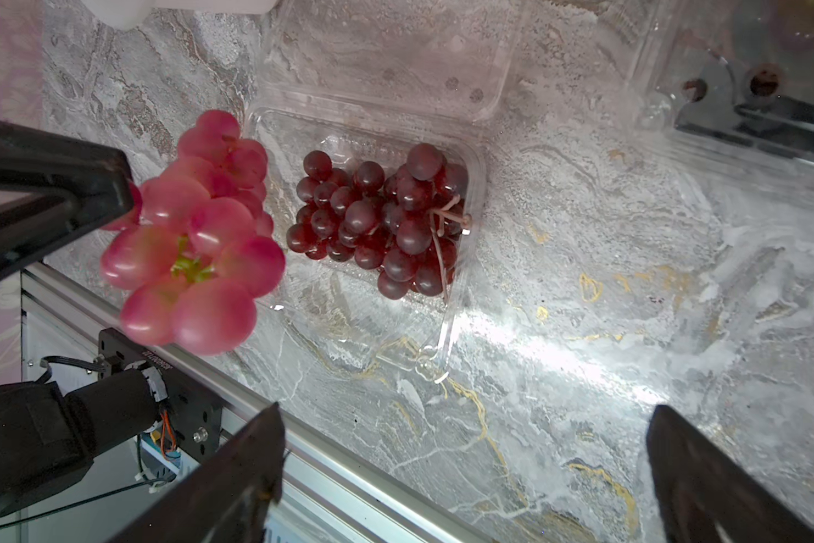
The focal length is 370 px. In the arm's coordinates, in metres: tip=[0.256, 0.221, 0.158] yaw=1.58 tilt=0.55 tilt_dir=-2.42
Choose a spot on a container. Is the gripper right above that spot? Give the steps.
Container: pixel (399, 21)
Going straight down, the gripper lands at: (550, 291)
Error right in the image ≈ -0.105 m
Error up in the image ≈ 0.169 m
Image right, in the arm's axes = (cos(yaw), sin(yaw)) = (cos(1.58), sin(1.58)) = (-0.009, 1.000)
Image up, in the arm's axes = (-sin(yaw), cos(yaw)) = (-1.000, -0.009)
Move = error right × image right + error up × image up = -0.105 × (-0.009, 1.000) + 0.169 × (-1.000, -0.009) = (-0.168, -0.107) m
New position = tip + move = (0.256, 0.221) + (-0.168, -0.107) = (0.088, 0.114) m
Length of the move = √((-0.168)² + (-0.107)²) = 0.199 m
Lined up (within 0.02 m)? 0.199 ≥ 0.02, so no
